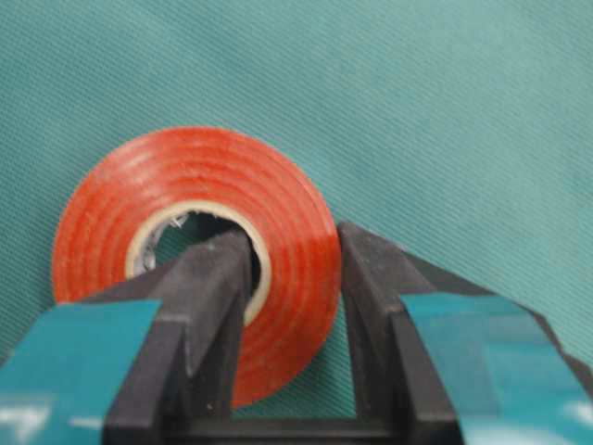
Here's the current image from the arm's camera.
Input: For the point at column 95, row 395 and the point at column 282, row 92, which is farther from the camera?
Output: point at column 282, row 92
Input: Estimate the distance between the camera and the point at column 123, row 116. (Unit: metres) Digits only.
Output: 0.170
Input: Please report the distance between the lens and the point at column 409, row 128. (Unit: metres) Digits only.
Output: 0.172
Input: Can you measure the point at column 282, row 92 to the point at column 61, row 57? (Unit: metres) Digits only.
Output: 0.064
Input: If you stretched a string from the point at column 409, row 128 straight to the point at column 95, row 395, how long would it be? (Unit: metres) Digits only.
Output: 0.126
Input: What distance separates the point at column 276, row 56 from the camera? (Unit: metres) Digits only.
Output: 0.170
